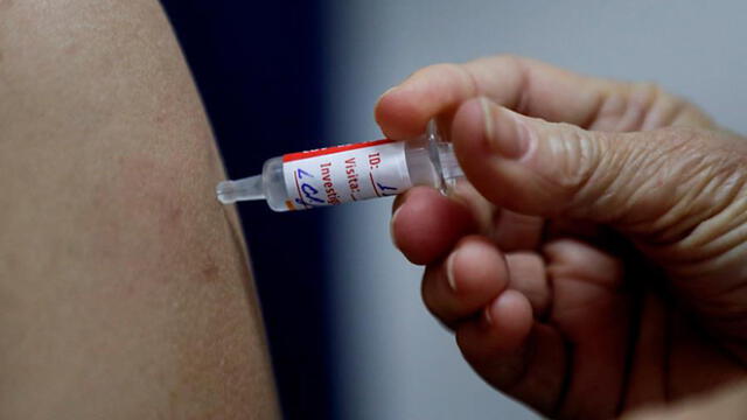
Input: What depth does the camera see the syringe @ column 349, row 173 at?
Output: 21.9 cm from the camera.
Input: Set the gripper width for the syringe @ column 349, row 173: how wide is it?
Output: Maybe 1.2 cm.
